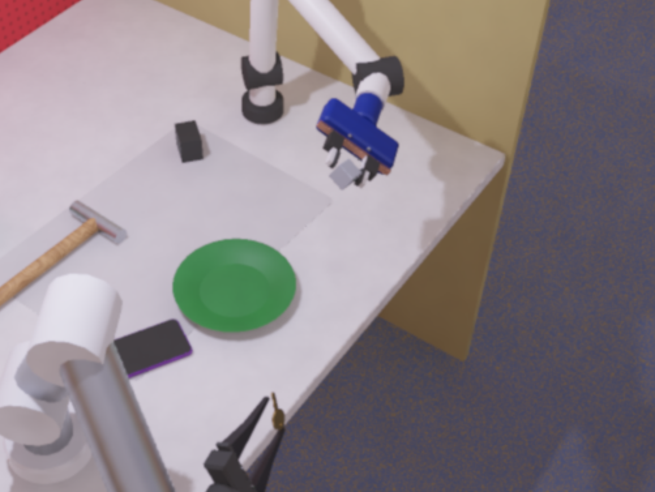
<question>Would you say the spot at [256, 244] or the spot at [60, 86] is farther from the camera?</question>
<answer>The spot at [60, 86].</answer>
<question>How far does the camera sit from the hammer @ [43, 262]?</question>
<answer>1.56 m.</answer>
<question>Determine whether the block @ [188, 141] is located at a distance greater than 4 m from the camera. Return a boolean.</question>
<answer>False</answer>
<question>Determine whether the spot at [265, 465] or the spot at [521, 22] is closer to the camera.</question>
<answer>The spot at [265, 465].</answer>
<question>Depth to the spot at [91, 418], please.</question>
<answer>1.10 m.</answer>
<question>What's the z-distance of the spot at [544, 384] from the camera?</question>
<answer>2.23 m.</answer>
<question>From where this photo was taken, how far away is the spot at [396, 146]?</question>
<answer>1.44 m.</answer>
